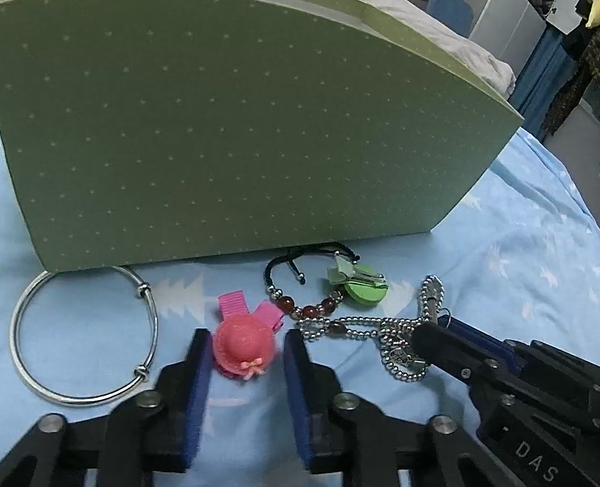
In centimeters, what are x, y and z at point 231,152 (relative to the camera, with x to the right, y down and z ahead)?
(-2.1, -2.9, 10.0)

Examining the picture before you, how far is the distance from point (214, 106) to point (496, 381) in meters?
0.139

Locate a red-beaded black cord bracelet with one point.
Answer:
(298, 297)

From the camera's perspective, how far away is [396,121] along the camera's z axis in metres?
0.118

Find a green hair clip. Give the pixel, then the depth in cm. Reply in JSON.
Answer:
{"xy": [359, 284], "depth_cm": 16.2}

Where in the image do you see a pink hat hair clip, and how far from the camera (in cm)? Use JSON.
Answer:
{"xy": [242, 345], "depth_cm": 11.4}

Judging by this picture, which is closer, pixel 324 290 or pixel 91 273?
pixel 91 273

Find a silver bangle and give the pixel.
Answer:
(80, 336)

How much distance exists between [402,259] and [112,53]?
7.18 inches

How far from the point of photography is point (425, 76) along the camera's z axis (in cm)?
10.5

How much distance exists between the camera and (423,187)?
0.167 metres

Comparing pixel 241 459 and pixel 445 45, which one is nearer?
pixel 241 459

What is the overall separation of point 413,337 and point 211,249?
0.105 metres

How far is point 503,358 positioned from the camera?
0.419ft

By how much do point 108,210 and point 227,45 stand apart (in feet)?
0.213

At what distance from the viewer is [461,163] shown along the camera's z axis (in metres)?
0.161

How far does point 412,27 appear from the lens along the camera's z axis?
0.767 m

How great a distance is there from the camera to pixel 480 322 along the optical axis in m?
0.184

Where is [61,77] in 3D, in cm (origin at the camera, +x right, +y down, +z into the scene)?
(-5.4, -4.1, 5.4)

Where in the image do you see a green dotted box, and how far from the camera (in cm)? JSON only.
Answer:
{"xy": [224, 129], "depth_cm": 9.2}

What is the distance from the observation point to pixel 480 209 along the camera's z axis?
0.286 m

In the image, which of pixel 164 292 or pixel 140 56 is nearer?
pixel 140 56
